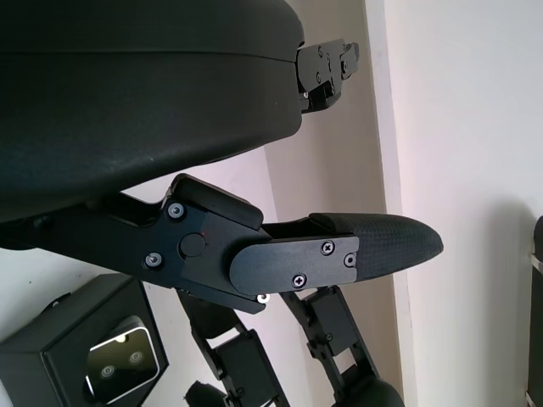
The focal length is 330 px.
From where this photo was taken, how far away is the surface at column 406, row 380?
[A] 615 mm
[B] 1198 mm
A
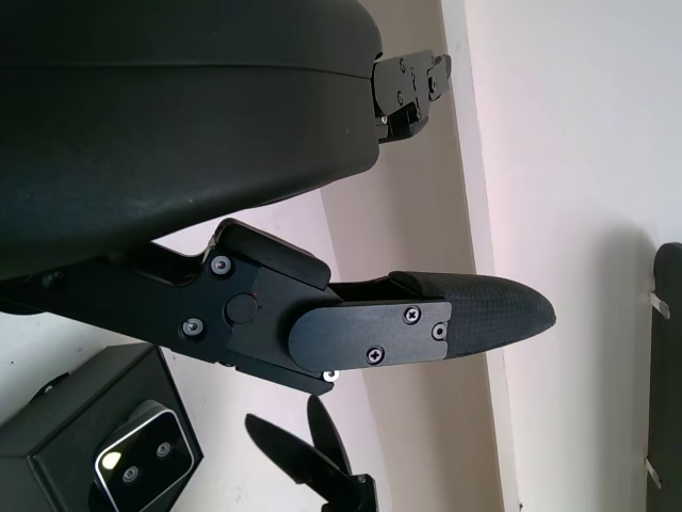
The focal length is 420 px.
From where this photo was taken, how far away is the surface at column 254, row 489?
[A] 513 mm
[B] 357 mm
B
